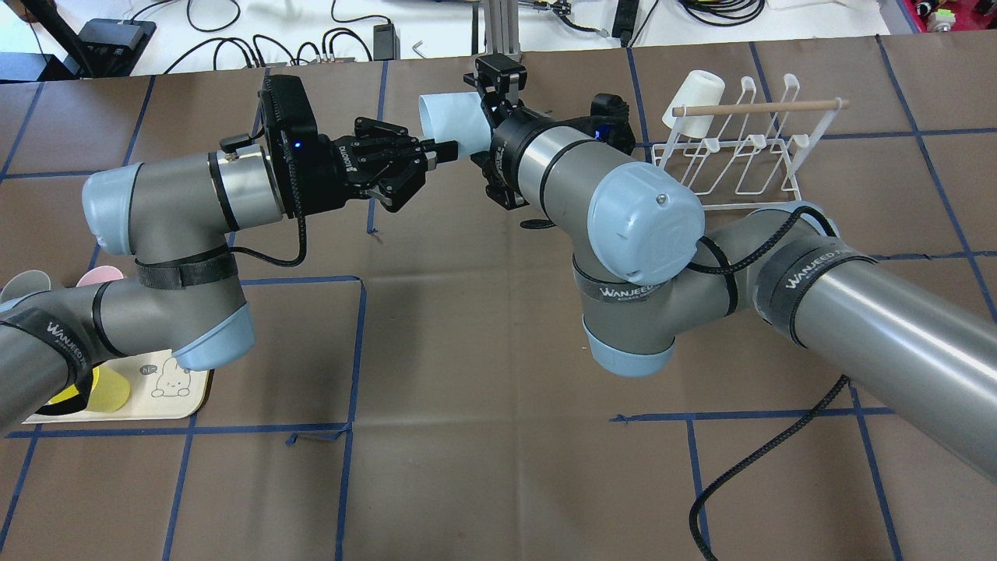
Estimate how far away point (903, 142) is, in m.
0.946
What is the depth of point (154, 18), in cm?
130.2
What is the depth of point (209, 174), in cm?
47.6
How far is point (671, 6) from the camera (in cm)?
122.2
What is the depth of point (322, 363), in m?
0.838
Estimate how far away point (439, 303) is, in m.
0.869
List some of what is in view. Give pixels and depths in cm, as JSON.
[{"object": "white ikea cup", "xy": [700, 88], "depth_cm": 81.9}, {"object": "white wire cup rack", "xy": [754, 156], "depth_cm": 95.0}, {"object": "black power adapter", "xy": [385, 41], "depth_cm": 120.9}]
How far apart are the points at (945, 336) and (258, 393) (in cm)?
81.9
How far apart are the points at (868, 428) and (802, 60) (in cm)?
68.7
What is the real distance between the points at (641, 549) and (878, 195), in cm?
69.3
